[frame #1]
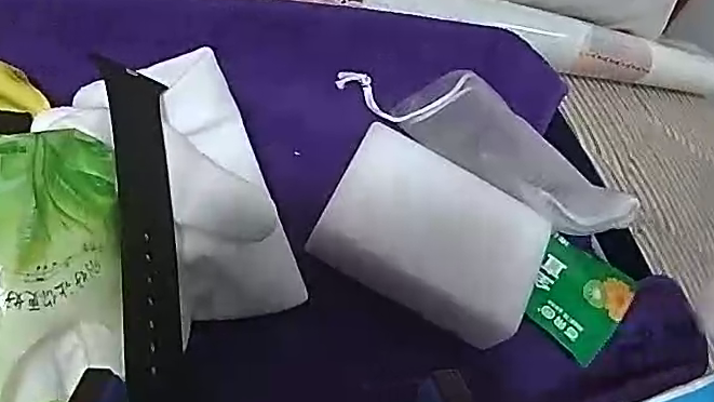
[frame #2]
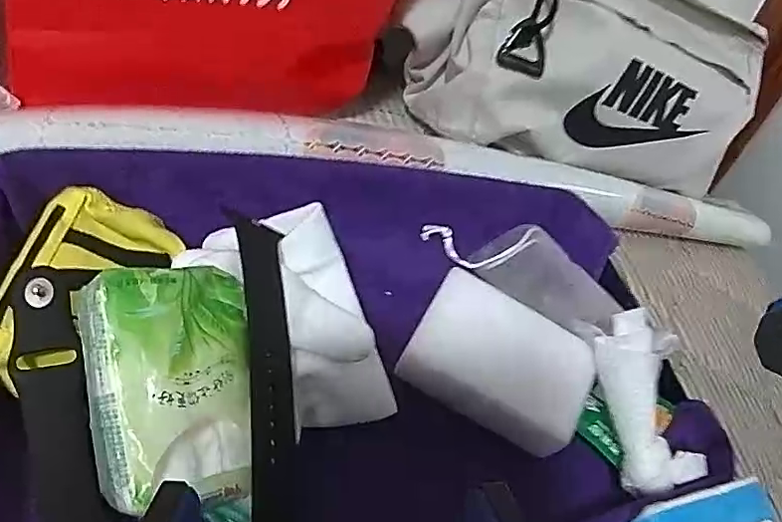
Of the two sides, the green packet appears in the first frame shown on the right.
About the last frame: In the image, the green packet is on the left.
